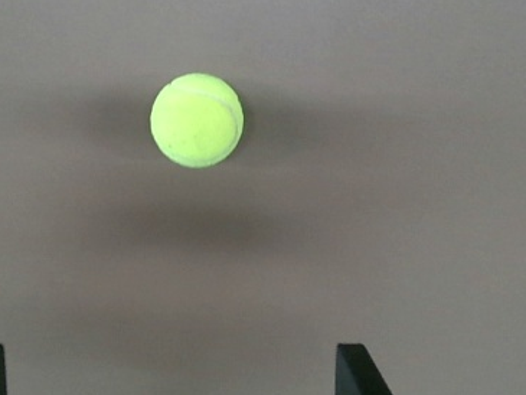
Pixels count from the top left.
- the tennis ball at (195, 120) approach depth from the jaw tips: 21.6 centimetres
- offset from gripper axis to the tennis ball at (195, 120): right: 0.2 centimetres, up: 5.8 centimetres
